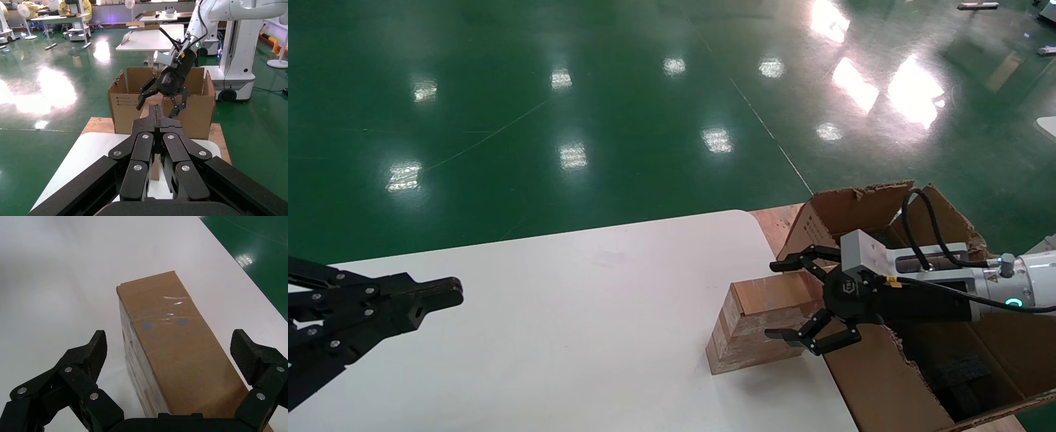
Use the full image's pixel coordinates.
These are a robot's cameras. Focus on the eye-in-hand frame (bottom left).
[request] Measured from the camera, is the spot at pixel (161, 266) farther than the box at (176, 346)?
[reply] yes
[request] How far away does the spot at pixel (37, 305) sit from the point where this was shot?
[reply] 425 mm
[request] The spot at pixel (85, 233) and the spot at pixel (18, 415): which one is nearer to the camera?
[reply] the spot at pixel (18, 415)
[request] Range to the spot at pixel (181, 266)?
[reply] 467 mm
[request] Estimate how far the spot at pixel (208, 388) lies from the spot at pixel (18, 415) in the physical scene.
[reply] 102 mm
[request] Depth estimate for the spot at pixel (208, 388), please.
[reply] 125 mm
